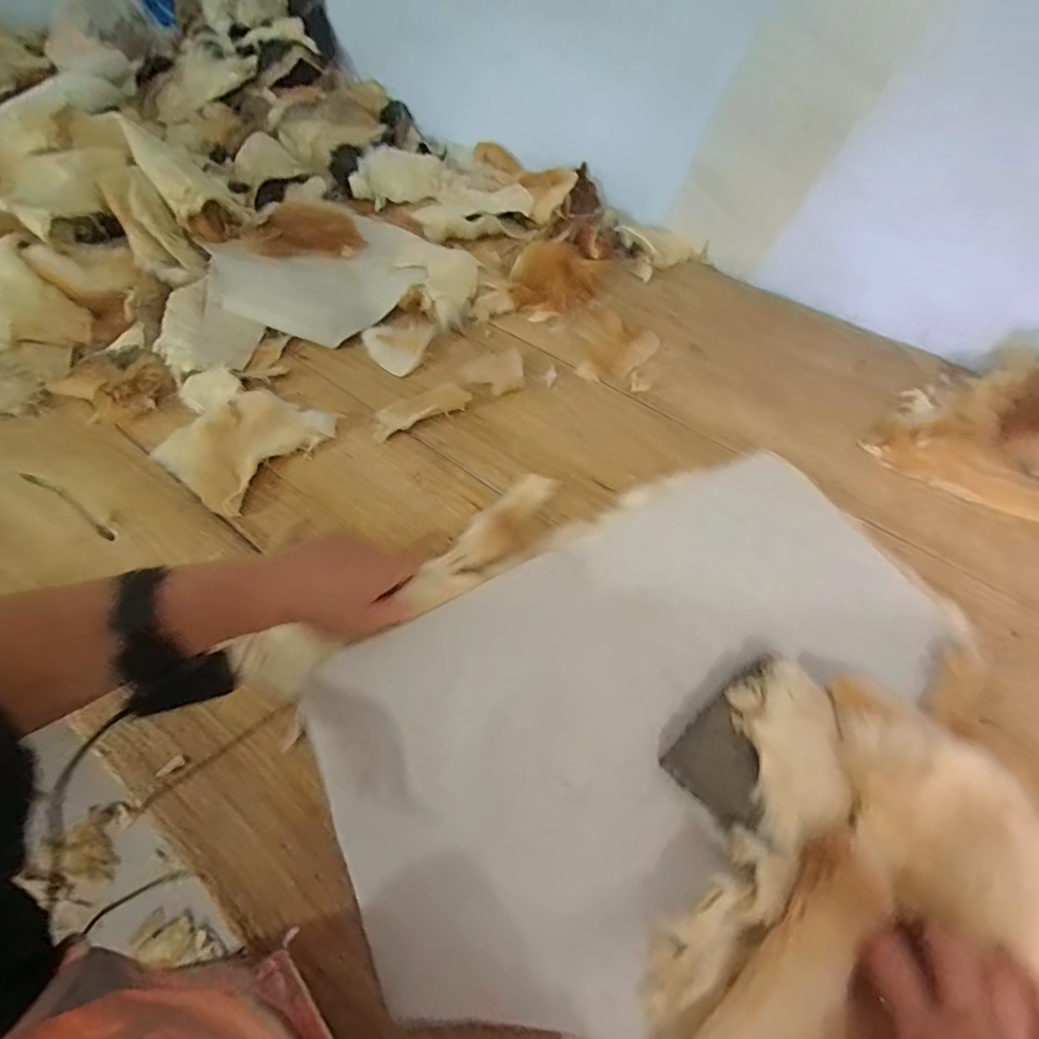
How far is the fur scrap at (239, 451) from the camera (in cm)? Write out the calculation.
Endpoints: (208, 509), (326, 412)
True size ≈ 18.2 cm
Size in the image = √((326 − 208)² + (509 − 412)²) = 153 px
Focal length ≈ 520 px
Depth = focal length × true size ÷ size in the image = 520 × 18.2 ÷ 153 = 61.9 cm
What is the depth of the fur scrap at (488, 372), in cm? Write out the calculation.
Endpoints: (459, 372), (524, 372)
True size ≈ 8.4 cm
Size in the image = 524 − 459 = 65 px
Depth = focal length × true size ÷ size in the image = 520 × 8.4 ÷ 65 = 67.2 cm
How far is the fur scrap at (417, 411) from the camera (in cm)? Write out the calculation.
Endpoints: (373, 431), (471, 392)
True size ≈ 12.9 cm
Size in the image = √((471 − 373)² + (431 − 392)²) = 105 px
Depth = focal length × true size ÷ size in the image = 520 × 12.9 ÷ 105 = 63.9 cm
